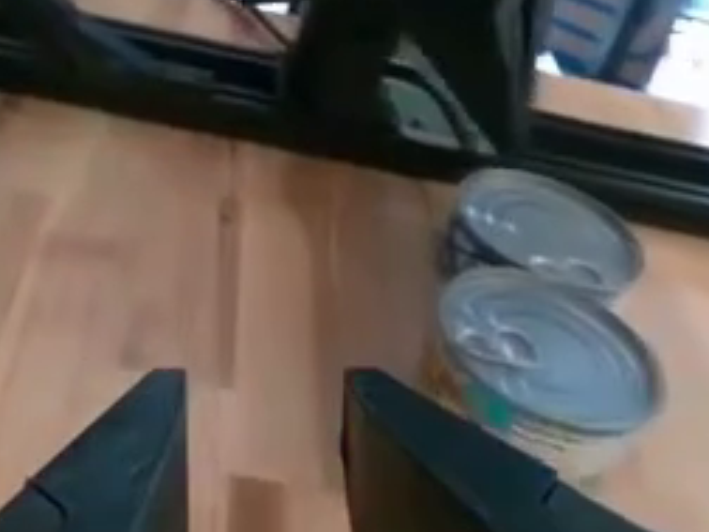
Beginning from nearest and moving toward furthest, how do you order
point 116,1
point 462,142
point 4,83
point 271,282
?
point 271,282 < point 4,83 < point 462,142 < point 116,1

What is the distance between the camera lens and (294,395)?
0.340 m

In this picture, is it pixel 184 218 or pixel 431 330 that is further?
pixel 184 218

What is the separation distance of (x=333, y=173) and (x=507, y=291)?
136 mm

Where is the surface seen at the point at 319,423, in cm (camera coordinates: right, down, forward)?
(-1.4, 5.7, 33.3)

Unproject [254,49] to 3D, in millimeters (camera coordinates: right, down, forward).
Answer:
(-57, -121, 508)

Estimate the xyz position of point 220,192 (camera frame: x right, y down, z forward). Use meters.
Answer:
(-0.065, -0.035, 0.431)

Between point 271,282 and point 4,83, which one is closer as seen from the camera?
point 271,282

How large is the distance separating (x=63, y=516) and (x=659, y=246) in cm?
48.3

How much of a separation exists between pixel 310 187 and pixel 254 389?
15.0cm

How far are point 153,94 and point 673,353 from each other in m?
0.275

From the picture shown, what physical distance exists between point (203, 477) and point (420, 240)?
0.190 meters

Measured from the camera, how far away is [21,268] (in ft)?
1.138

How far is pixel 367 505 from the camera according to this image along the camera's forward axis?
3.82 inches

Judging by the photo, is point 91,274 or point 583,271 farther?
point 583,271

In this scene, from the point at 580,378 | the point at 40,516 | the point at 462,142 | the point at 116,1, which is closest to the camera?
the point at 40,516

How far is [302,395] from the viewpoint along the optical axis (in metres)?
0.342

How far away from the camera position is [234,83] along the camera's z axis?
1.609ft

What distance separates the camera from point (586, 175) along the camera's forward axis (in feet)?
1.696

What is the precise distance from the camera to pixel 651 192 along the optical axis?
0.522m

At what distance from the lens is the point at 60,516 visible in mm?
66

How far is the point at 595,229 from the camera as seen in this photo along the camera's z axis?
435mm

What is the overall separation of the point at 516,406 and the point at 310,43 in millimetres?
221
